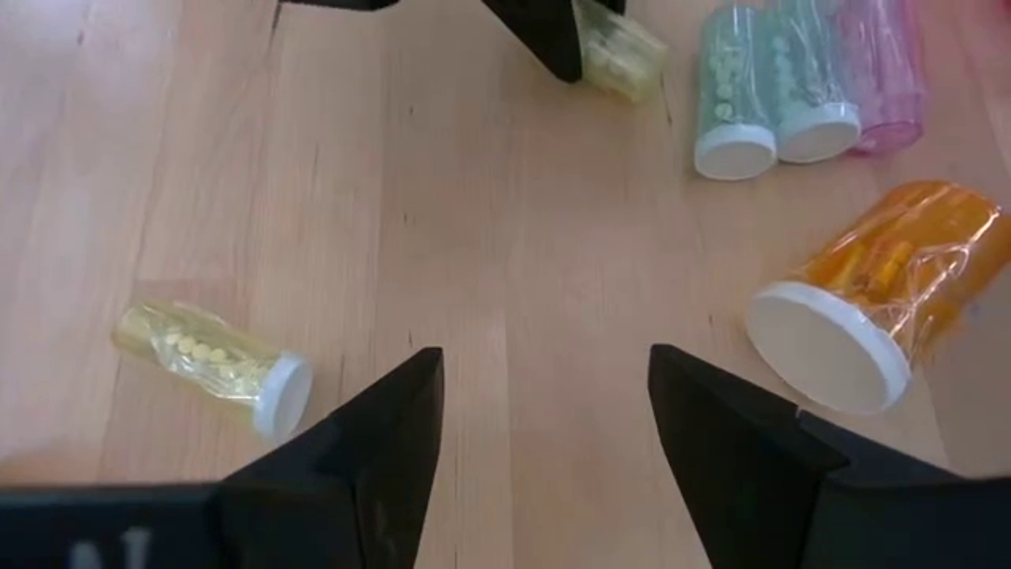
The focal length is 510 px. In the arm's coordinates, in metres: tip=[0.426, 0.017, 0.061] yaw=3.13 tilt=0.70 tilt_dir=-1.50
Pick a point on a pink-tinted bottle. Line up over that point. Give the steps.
Pink-tinted bottle: pixel (885, 71)
Spot straight below the gripper: (549, 406)
Error right in the image ≈ 0.121 m
Error up in the image ≈ 0.113 m
Image right, in the arm's axes = (cos(yaw), sin(yaw)) = (cos(3.13), sin(3.13)) = (-1.000, 0.012)
Image up, in the arm's axes = (-sin(yaw), cos(yaw)) = (-0.012, -1.000)
Move = error right × image right + error up × image up = 0.121 × (-1.000, 0.012) + 0.113 × (-0.012, -1.000) = (-0.122, -0.112) m
New position = tip + move = (0.426, 0.017) + (-0.122, -0.112) = (0.304, -0.095) m
Length of the move = √((-0.122)² + (-0.112)²) = 0.166 m
Already lined up (within 0.02 m)? 0.166 ≥ 0.02, so no
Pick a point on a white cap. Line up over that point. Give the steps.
White cap: pixel (830, 348)
Spot straight below the gripper: (549, 406)
Error right in the image ≈ 0.080 m
Error up in the image ≈ 0.014 m
Image right, in the arm's axes = (cos(yaw), sin(yaw)) = (cos(3.13), sin(3.13)) = (-1.000, 0.012)
Image up, in the arm's axes = (-sin(yaw), cos(yaw)) = (-0.012, -1.000)
Move = error right × image right + error up × image up = 0.080 × (-1.000, 0.012) + 0.014 × (-0.012, -1.000) = (-0.080, -0.013) m
New position = tip + move = (0.426, 0.017) + (-0.080, -0.013) = (0.346, 0.004) m
Length of the move = √((-0.080)² + (-0.013)²) = 0.081 m
Already lined up (within 0.02 m)? 0.081 ≥ 0.02, so no
